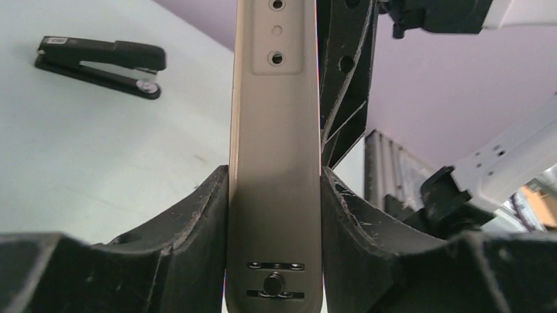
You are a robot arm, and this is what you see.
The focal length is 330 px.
how wide the black stapler is? [meters] Number only.
0.058

Where along the depth axis is the black stapler, counting from the camera? [meters] Number only.
0.403

